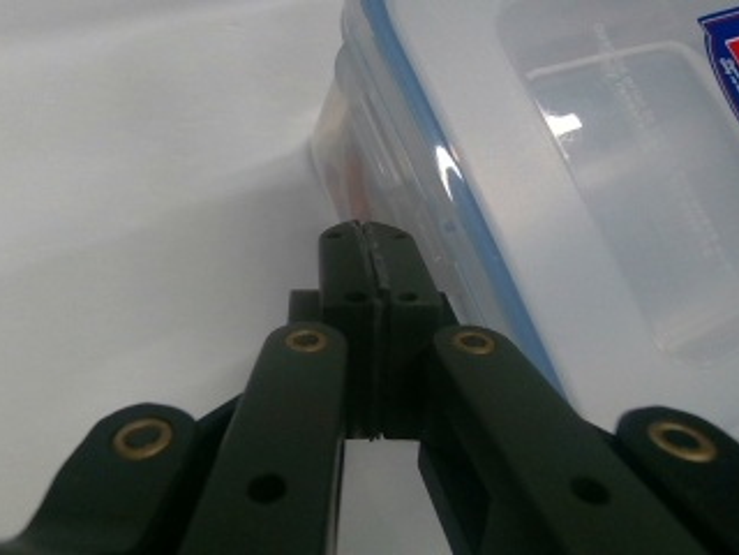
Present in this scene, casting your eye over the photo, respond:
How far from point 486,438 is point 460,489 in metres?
0.017

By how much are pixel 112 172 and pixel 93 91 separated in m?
0.025

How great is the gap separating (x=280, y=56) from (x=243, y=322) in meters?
0.088

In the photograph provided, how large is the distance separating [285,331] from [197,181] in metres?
0.082

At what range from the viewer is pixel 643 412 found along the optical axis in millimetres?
68

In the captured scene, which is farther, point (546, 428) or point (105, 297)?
point (105, 297)

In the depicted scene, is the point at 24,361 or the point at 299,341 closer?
the point at 299,341

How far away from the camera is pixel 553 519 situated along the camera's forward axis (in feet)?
0.163

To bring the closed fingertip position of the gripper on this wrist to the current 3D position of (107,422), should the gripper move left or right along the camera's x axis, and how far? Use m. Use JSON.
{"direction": "left", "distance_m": 0.029}

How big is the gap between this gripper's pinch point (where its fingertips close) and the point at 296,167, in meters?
0.061

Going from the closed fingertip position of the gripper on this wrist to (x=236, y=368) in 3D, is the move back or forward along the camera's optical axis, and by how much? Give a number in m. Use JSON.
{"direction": "forward", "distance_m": 0.030}

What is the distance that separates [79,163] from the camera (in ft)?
0.440

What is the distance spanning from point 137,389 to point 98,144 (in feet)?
0.231

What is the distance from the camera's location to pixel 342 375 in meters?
0.071

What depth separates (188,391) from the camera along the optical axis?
0.131 m

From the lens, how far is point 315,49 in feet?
0.549

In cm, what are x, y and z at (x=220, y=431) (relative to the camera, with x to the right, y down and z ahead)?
(-2.1, 2.1, 6.7)

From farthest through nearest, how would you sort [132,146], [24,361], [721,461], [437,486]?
1. [132,146]
2. [24,361]
3. [437,486]
4. [721,461]

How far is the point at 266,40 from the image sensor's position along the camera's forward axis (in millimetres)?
162

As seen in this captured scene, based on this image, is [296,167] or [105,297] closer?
[105,297]

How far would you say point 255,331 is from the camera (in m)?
0.142

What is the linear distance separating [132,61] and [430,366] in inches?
5.12

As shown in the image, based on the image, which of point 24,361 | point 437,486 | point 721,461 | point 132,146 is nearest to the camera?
point 721,461

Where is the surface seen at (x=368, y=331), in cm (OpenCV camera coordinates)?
(0.0, 0.9, 8.6)

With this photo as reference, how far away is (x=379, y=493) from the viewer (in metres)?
0.136

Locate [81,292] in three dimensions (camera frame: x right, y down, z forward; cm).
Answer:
(-7.8, 0.4, 13.0)

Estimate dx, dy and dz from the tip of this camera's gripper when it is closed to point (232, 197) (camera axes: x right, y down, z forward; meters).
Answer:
(-0.037, -0.019, 0.040)
